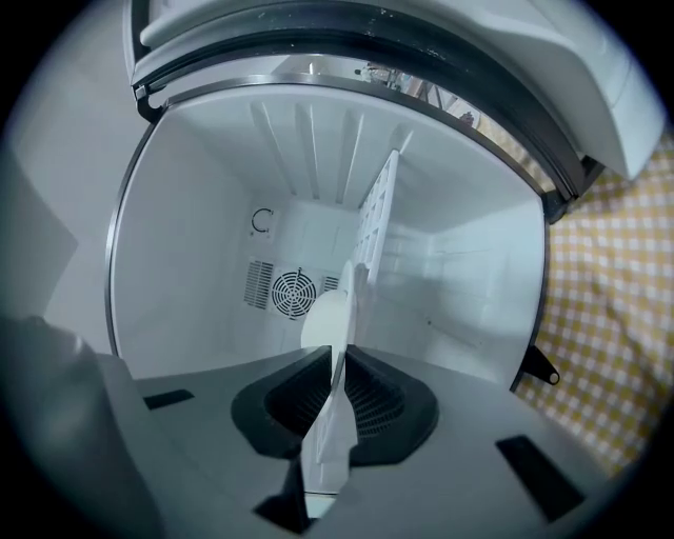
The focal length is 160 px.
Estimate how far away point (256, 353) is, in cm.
27.8
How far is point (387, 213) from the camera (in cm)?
11.8
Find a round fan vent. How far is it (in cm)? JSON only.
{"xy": [293, 294], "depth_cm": 27.1}
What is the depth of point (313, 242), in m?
0.280
